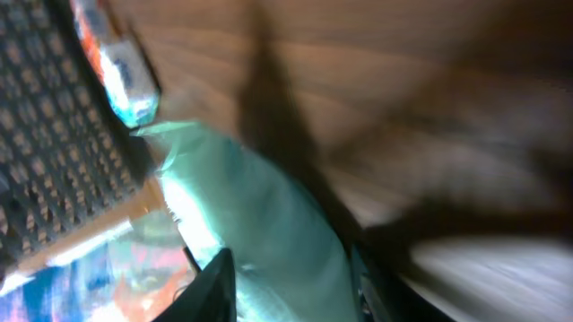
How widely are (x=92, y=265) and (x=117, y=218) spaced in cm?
16.5

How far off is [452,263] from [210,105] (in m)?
0.133

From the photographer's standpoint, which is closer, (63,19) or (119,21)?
(119,21)

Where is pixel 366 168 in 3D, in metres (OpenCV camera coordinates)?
(0.022, 0.002, 0.081)

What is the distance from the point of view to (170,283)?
3.571 feet

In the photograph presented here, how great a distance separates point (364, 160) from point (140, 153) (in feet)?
1.650

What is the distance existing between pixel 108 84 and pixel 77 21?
0.325 feet

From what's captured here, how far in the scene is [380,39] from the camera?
0.198 ft

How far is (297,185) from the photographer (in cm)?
11.2

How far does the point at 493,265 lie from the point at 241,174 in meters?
0.076

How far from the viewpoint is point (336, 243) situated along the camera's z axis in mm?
103

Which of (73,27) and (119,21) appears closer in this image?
(119,21)

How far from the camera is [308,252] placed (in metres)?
0.099

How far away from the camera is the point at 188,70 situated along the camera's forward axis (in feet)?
0.535

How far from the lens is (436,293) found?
80 mm

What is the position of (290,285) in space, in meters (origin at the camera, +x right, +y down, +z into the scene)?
(0.001, 0.041, 0.096)

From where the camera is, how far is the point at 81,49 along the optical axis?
0.403 meters

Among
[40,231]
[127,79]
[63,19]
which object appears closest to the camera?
[127,79]

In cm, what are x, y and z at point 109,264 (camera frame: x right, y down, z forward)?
(-57.4, 33.5, 93.4)

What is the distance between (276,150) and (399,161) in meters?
0.058

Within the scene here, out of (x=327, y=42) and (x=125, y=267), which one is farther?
(x=125, y=267)

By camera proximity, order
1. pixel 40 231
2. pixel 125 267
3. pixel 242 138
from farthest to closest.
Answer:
pixel 125 267
pixel 40 231
pixel 242 138

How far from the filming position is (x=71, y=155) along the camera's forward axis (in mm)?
427
